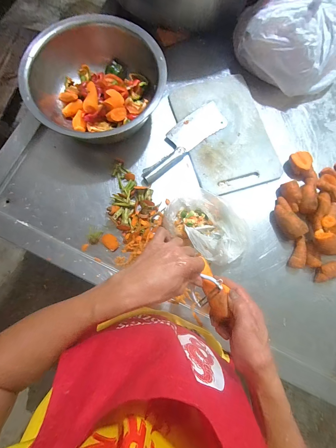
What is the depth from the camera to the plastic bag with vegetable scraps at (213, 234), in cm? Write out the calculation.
Edge pixels: (170, 202), (242, 253)
Physical size across the line of sight ≈ 22.2 cm
Size in pixels = √((242 − 170)² + (253 − 202)²) = 88 px
Focal length ≈ 210 px
Depth = focal length × physical size ÷ size in pixels = 210 × 22.2 ÷ 88 = 53.0 cm
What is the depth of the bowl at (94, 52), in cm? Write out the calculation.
Edge pixels: (17, 78), (167, 78)
Physical size across the line of sight ≈ 39.3 cm
Size in pixels = 167 − 17 = 150 px
Depth = focal length × physical size ÷ size in pixels = 210 × 39.3 ÷ 150 = 55.0 cm
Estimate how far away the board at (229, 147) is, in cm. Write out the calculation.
Edge pixels: (204, 79), (245, 189)
Physical size across the line of sight ≈ 33.3 cm
Size in pixels = √((245 − 204)² + (189 − 79)²) = 117 px
Depth = focal length × physical size ÷ size in pixels = 210 × 33.3 ÷ 117 = 59.8 cm
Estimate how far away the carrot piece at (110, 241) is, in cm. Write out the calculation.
Edge pixels: (102, 235), (118, 248)
Physical size across the line of sight ≈ 5.0 cm
Size in pixels = √((118 − 102)² + (248 − 235)²) = 21 px
Depth = focal length × physical size ÷ size in pixels = 210 × 5.0 ÷ 21 = 50.0 cm
